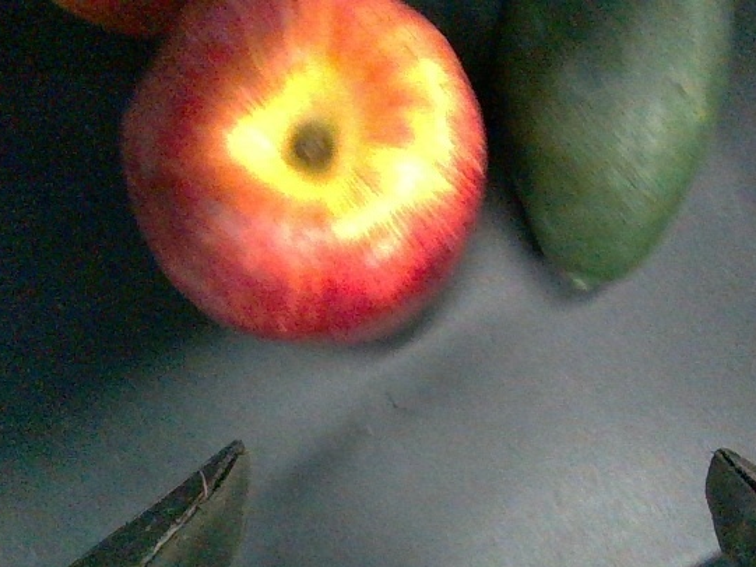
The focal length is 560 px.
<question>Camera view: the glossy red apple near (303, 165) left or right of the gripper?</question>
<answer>Left.</answer>
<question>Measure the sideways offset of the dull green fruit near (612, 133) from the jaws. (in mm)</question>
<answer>Right by 32 mm.</answer>
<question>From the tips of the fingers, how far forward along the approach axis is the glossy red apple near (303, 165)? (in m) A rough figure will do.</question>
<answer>Around 0.03 m.</answer>
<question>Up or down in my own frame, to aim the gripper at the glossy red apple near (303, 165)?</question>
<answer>Up.</answer>
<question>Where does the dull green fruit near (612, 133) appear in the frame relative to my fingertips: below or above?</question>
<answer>Above.</answer>
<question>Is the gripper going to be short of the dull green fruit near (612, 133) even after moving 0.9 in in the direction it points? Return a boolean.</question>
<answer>True</answer>
